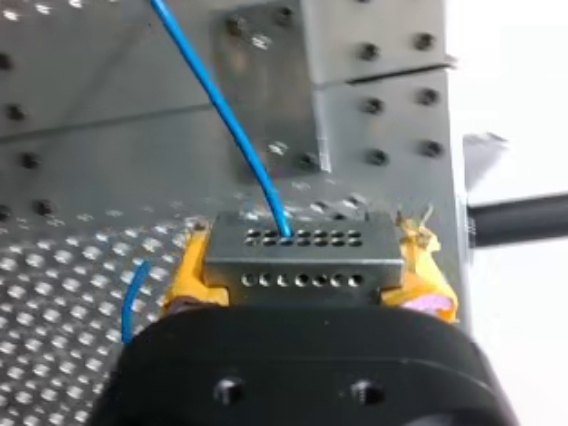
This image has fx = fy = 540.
The grey perforated metal connector near (300, 247) appears at a camera distance of 0.12 metres.
The camera is separated from point (48, 71) by 0.33 metres.
Between the grey perforated metal connector near (300, 247) and point (452, 118), the distance is 0.22 metres.
